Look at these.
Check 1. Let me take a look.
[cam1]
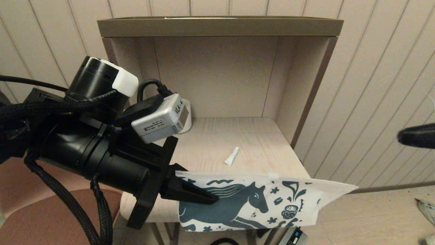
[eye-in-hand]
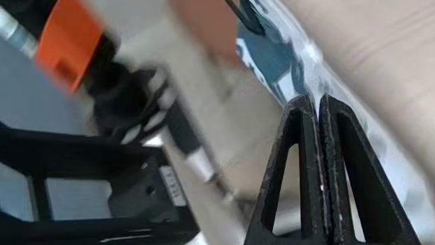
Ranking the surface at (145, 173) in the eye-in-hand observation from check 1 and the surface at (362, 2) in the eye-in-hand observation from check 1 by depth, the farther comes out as the surface at (362, 2) in the eye-in-hand observation from check 1.
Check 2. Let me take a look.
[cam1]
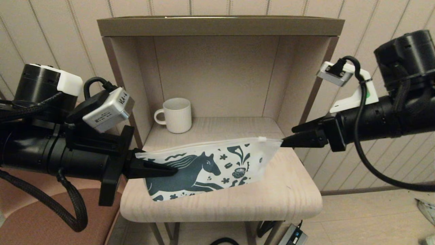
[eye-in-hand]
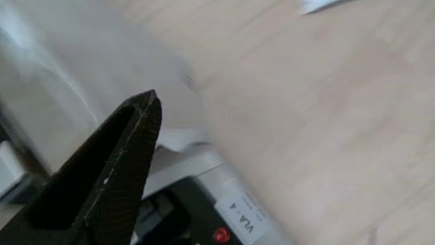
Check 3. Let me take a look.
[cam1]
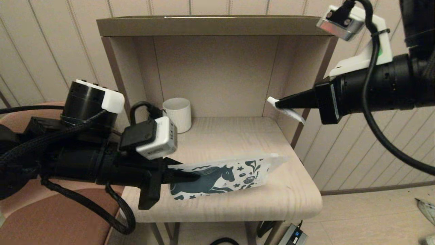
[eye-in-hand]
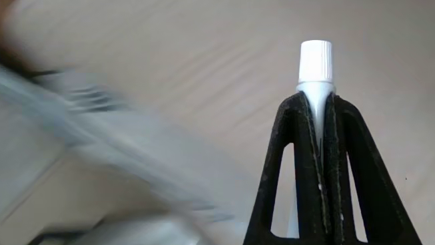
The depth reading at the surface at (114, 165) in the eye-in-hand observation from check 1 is 37.3 centimetres.
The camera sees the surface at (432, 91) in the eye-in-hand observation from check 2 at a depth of 24.2 centimetres.
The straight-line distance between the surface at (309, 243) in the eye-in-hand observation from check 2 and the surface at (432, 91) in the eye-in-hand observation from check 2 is 11.6 centimetres.
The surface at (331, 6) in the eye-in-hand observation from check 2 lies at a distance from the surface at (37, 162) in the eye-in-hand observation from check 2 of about 45.0 centimetres.
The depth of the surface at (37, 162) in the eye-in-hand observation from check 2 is 58.7 centimetres.
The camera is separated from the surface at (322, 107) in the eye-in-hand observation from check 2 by 26.4 centimetres.
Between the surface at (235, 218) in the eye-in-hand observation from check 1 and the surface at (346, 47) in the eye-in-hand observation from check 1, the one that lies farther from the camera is the surface at (235, 218) in the eye-in-hand observation from check 1.
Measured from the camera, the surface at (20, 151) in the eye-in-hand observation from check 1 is 32.4 centimetres away.
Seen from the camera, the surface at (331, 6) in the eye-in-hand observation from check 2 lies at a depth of 28.0 centimetres.
